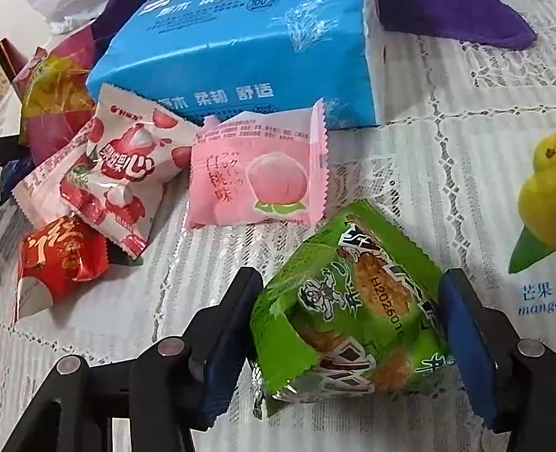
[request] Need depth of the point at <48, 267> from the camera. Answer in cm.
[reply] ~15.4 cm.
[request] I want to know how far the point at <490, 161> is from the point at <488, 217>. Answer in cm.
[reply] ~2.8 cm.
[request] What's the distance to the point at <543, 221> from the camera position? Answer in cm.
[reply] ~11.6 cm.
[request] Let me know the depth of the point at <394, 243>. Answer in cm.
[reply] ~11.5 cm.
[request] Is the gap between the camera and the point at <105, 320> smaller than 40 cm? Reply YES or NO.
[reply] YES.
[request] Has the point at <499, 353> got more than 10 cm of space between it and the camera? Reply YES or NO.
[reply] NO.
